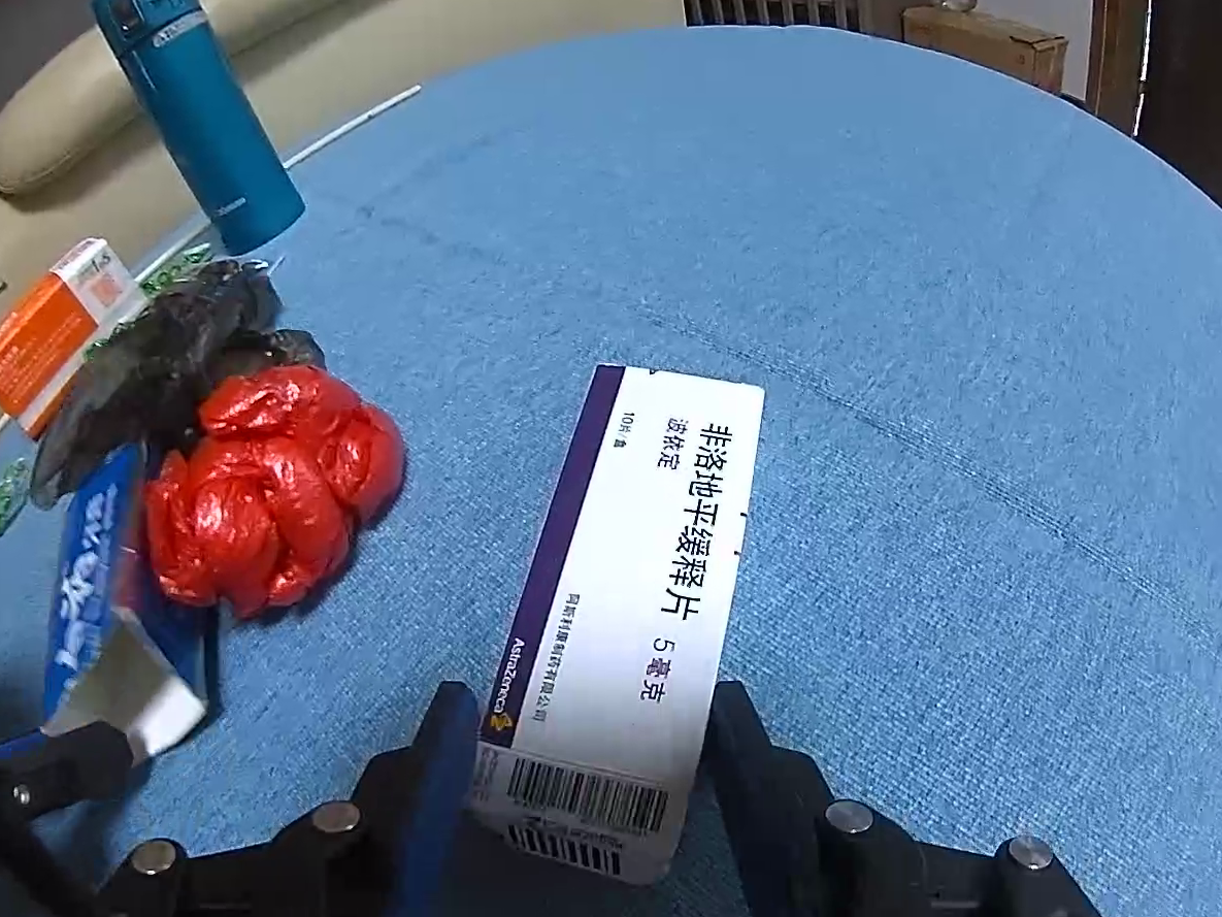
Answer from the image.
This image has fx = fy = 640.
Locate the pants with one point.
Pants not found.
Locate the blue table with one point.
(935, 319)
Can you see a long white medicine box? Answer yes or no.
Yes.
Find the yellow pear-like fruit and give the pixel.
No yellow pear-like fruit in view.
